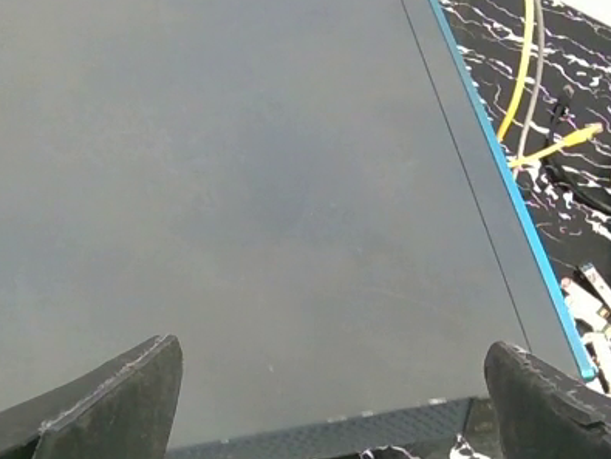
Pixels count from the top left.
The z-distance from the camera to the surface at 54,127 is 339 mm.
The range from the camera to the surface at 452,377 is 219 mm.
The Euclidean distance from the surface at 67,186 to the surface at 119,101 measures 63 mm.
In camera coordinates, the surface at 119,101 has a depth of 345 mm.
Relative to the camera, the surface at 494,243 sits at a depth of 253 mm.
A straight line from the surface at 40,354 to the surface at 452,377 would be 167 mm long.
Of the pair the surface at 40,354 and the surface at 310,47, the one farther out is the surface at 310,47.
